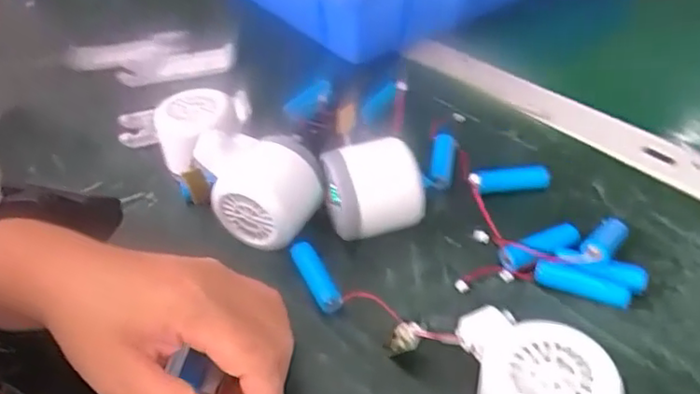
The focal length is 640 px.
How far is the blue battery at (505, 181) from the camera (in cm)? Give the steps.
Endpoints: (473, 182), (551, 175)
Physical span: about 5.5 cm
Span in pixels = sqrt((551 - 473)^2 + (182 - 175)^2) = 78 px
Depth = focal length * physical span / span in pixels = 640 * 5.5 / 78 = 45.1 cm
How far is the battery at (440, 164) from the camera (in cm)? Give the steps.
Endpoints: (446, 133), (438, 188)
Physical span: about 4.1 cm
Span in pixels = sqrt((446 - 438)^2 + (188 - 133)^2) = 56 px
Depth = focal length * physical span / span in pixels = 640 * 4.1 / 56 = 46.9 cm
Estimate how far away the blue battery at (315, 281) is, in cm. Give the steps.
Endpoints: (295, 241), (335, 311)
Physical span: about 4.9 cm
Span in pixels = sqrt((335 - 295)^2 + (311 - 241)^2) = 81 px
Depth = focal length * physical span / span in pixels = 640 * 4.9 / 81 = 38.7 cm
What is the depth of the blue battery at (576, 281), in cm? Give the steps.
Endpoints: (534, 269), (631, 297)
Physical span: about 5.9 cm
Span in pixels = sqrt((631 - 534)^2 + (297 - 269)^2) = 101 px
Depth = focal length * physical span / span in pixels = 640 * 5.9 / 101 = 37.4 cm
